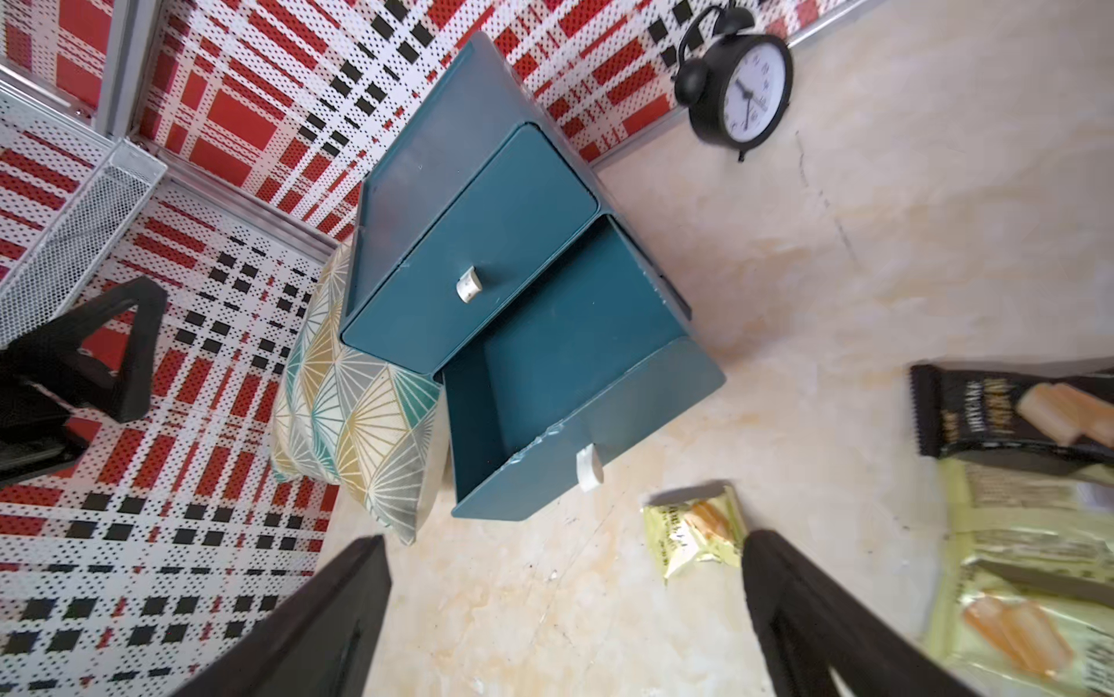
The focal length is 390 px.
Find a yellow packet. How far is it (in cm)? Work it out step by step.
Position in the image: (694, 531)
Opposite edges: (649, 547), (742, 523)
Span in pixels = sqrt((742 - 649)^2 + (547 - 523)^2) = 96 px
Physical span: about 6.7 cm
Depth = focal length * physical span / span in pixels = 390 * 6.7 / 96 = 27.2 cm
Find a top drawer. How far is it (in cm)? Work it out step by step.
Position in the image: (524, 209)
Opposite edges: (363, 351), (569, 168)
Span in pixels = sqrt((569 - 363)^2 + (351 - 168)^2) = 276 px
Physical span: about 18.6 cm
Depth = focal length * physical span / span in pixels = 390 * 18.6 / 276 = 26.3 cm
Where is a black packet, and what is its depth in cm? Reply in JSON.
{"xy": [965, 402], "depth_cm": 21.4}
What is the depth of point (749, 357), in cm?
31.5
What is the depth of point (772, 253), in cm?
33.7
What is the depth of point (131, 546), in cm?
52.1
